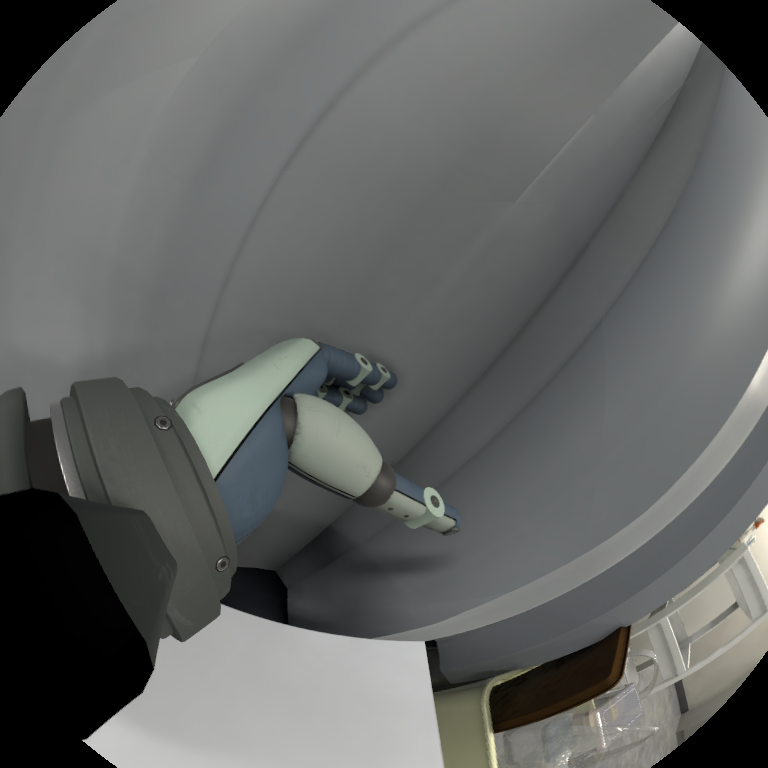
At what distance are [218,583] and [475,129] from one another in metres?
0.209

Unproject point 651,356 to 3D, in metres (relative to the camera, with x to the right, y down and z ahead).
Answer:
(0.161, -0.017, 0.115)

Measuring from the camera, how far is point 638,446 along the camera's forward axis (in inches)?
4.33

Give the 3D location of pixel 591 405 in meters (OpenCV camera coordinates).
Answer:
(0.131, 0.014, 0.144)

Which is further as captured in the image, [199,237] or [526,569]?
[526,569]

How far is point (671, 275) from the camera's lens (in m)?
0.107

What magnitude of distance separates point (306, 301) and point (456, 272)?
0.089 m

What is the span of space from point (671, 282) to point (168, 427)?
251mm

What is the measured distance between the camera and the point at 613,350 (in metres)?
0.140

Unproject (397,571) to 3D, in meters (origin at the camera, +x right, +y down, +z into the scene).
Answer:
(0.012, 0.173, 0.221)

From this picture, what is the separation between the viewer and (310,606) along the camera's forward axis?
31.0cm

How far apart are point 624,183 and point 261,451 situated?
0.281 meters

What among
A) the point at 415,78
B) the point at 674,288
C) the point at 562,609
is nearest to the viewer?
the point at 415,78

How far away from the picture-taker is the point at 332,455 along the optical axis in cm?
7.9

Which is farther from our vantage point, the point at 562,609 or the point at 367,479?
the point at 562,609

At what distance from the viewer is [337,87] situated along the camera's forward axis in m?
0.079

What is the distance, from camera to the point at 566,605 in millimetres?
293

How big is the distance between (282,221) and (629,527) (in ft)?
0.871

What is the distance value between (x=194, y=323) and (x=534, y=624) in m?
0.613

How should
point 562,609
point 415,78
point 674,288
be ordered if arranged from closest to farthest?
point 415,78 < point 674,288 < point 562,609

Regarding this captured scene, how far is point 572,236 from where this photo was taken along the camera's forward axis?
0.482ft

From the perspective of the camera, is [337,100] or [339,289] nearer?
[337,100]

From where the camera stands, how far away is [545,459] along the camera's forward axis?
0.159 m
